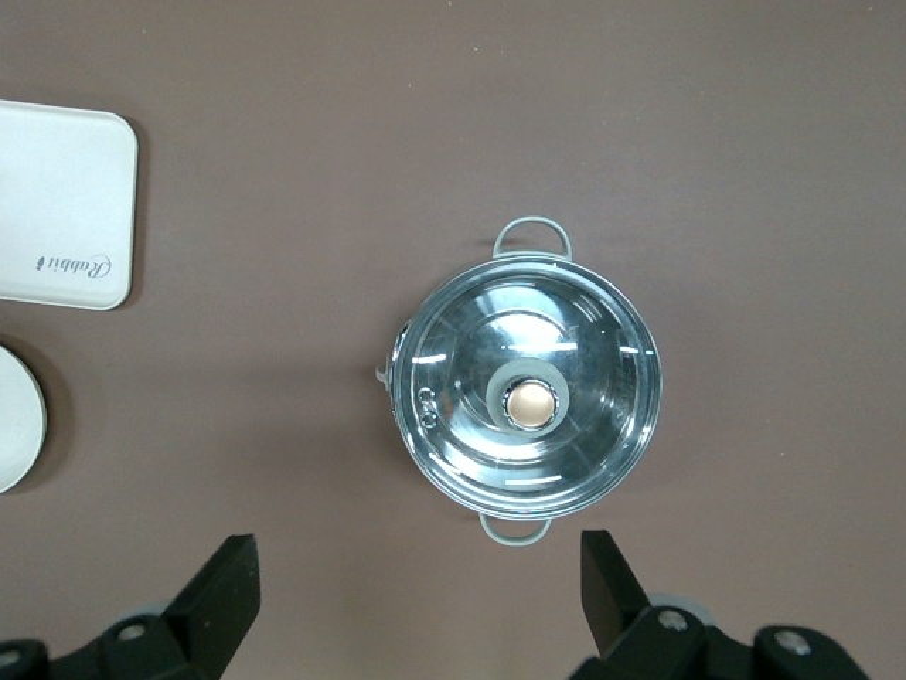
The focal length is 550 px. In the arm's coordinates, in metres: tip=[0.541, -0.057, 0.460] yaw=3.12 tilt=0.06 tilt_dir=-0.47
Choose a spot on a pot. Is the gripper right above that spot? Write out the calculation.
Pot: at (520, 378)
Going straight down, the gripper lands at: (465, 363)
Gap right in the image ~ 0.050 m
Gap up in the image ~ 0.001 m
Image right, in the arm's axes = (cos(yaw), sin(yaw)) = (cos(3.12), sin(3.12)) = (-1.000, 0.022)
Image up, in the arm's axes = (-sin(yaw), cos(yaw)) = (-0.022, -1.000)
Move = gap right * image right + gap up * image up = 0.050 * (-1.000, 0.022) + 0.001 * (-0.022, -1.000) = (-0.050, 0.000) m
Target = tip + move = (0.541, -0.057) + (-0.050, 0.000) = (0.491, -0.057) m
Length of the move = sqrt((-0.050)**2 + 0.000**2) = 0.050 m
Lined up (within 0.02 m)? 0.050 >= 0.02, so no
